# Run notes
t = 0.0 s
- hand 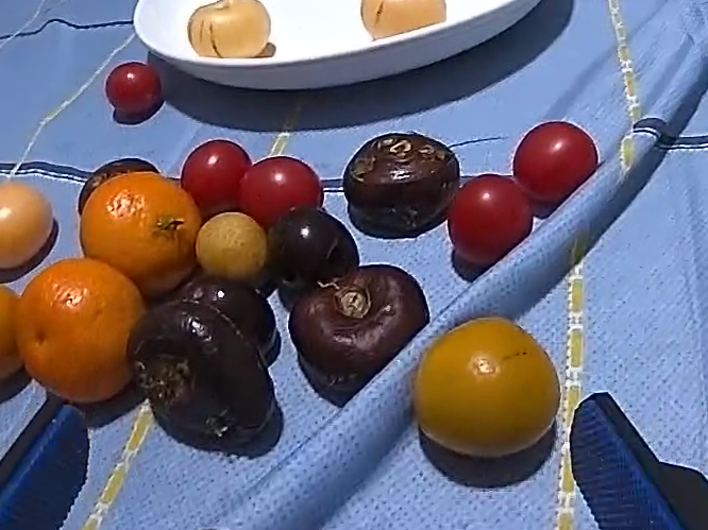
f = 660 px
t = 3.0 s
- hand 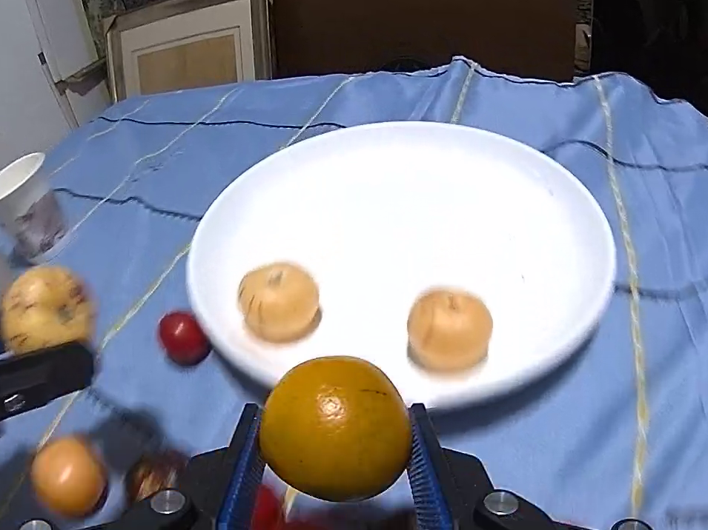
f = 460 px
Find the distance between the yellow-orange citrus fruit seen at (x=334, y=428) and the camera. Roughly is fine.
4in.
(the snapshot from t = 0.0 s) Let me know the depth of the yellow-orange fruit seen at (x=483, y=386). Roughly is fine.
6in.
